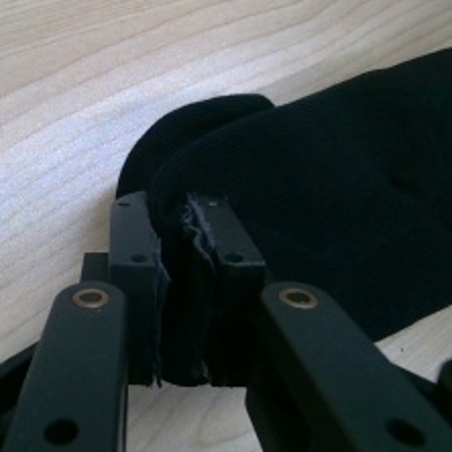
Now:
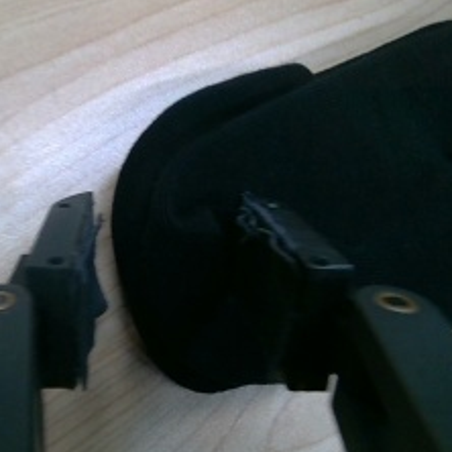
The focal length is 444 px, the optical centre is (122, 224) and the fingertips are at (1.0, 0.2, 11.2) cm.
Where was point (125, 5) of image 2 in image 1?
[65, 47]
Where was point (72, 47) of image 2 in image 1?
[16, 87]
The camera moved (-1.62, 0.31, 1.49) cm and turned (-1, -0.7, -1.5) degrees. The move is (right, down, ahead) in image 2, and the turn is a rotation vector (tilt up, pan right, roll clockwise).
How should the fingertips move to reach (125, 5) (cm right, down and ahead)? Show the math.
Same point in image 1: (65, 47)
Lens distortion: small
Without the rotation = (65, 47) rotated by (1, 0.7, 1.5) degrees = (75, 37)
Disparity in x = 75 − 125 = -50 px
Pixels from centre = 75 − 122 = -47 px
Depth = (focal length × move right − pixels from centre × move ahead) / disparity = (444 × (-1.62) − (-47) × 1.49) / (-50) = (-719.28 − (-70.03)) / (-50) = -649.25 / (-50) = 13.0 cm
Right of the camera = (x − centre x) × depth / focal length = (125 − 122) × 13.0 / 444 = 0.1 cm
Down from the camera = (y − centre y) × depth / focal length = (5 − 224) × 13.0 / 444 = -6.4 cm
From the fingertips = (right, down, depth) − fingertips = (0.1, -6.4, 13.0) − (1.0, 0.2, 11.2) = (-0.9, -6.6, 1.8) cm
Would closing now pinch that exact spot? no
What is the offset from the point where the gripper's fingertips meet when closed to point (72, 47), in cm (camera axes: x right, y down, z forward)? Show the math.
Same point in image 1: (16, 87)
Lens distortion: small
Without the rotation = (16, 87) rotated by (1, 0.7, 1.5) degrees = (25, 76)
Disparity in x = 25 − 72 = -47 px
Pixels from centre = 25 − 122 = -97 px
Depth = (focal length × move right − pixels from centre × move ahead) / disparity = (444 × (-1.62) − (-97) × 1.49) / (-47) = (-719.28 − (-144.53)) / (-47) = -574.75 / (-47) = 12.2 cm
Right of the camera = (x − centre x) × depth / focal length = (72 − 122) × 12.2 / 444 = -1.4 cm
Down from the camera = (y − centre y) × depth / focal length = (47 − 224) × 12.2 / 444 = -4.9 cm
From the fingertips = (right, down, depth) − fingertips = (-1.4, -4.9, 12.2) − (1.0, 0.2, 11.2) = (-2.4, -5.1, 1.0) cm
Would closing now pinch that exact spot? no
